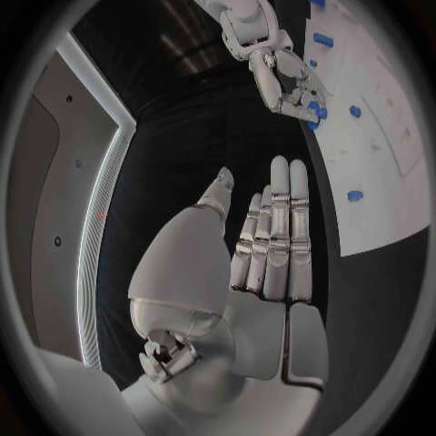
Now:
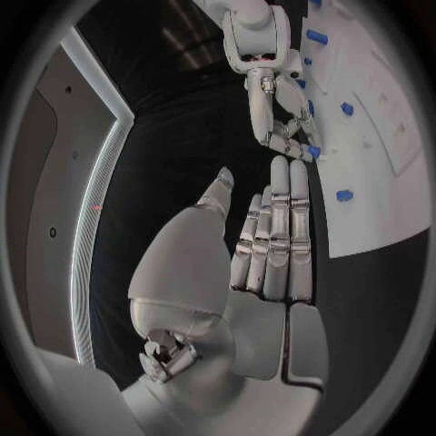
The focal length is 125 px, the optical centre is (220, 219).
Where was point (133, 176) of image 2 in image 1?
[137, 183]
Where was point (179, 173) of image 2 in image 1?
[183, 177]
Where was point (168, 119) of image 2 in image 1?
[170, 124]
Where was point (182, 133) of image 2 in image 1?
[184, 137]
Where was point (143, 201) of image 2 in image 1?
[147, 207]
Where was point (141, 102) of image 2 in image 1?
[142, 108]
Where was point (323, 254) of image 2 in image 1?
[335, 253]
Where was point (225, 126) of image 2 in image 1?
[228, 129]
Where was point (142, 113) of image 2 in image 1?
[143, 120]
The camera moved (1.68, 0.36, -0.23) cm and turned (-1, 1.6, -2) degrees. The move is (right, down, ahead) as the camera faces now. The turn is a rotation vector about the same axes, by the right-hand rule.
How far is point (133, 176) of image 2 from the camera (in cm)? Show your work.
Match in image 1: (137, 183)
Lens distortion: too large to triangulate
Depth ≈ 97.2 cm
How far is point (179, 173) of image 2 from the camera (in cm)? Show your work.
Match in image 1: (183, 177)
Lens distortion: too large to triangulate
Depth ≈ 85.1 cm
